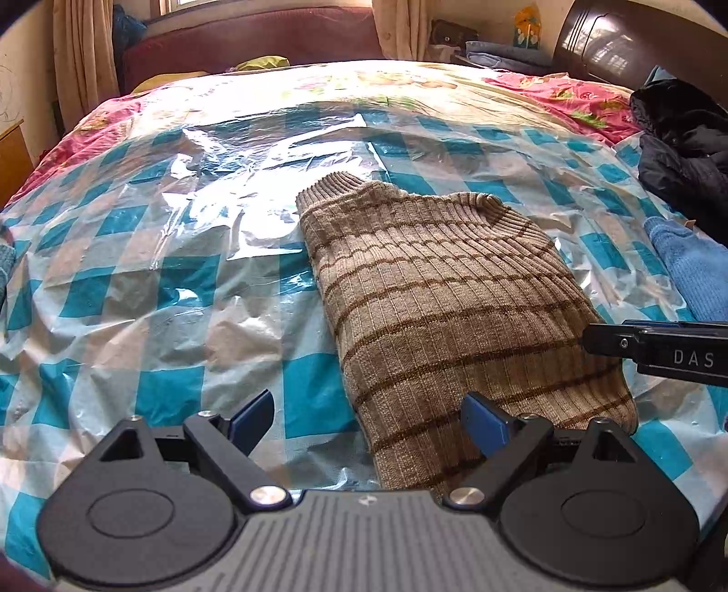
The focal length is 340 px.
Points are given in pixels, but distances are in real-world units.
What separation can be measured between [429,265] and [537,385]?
10.0 centimetres

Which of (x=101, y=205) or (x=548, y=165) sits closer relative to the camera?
(x=101, y=205)

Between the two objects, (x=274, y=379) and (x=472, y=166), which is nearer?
(x=274, y=379)

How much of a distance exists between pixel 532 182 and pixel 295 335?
0.36 metres

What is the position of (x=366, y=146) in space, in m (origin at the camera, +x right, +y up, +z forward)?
(0.000, 0.228, 0.415)

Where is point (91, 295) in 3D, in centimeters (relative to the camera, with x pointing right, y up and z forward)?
(-25.1, 1.9, 23.3)

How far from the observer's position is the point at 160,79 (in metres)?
1.27

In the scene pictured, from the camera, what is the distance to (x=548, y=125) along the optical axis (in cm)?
60.0

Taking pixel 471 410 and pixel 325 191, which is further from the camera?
pixel 325 191

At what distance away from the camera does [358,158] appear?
39.1 centimetres

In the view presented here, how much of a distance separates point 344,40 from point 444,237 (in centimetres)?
200.2

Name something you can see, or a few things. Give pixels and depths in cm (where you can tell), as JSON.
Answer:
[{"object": "blue-checked plastic sheet", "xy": [137, 292], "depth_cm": 24.4}, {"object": "dark jacket", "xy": [683, 150]}]

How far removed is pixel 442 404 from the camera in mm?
158

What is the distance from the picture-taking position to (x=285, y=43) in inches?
57.28

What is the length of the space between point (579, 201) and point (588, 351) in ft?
1.03

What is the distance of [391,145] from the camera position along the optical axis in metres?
0.42

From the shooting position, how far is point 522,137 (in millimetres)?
518

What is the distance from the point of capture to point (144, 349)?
0.708 feet
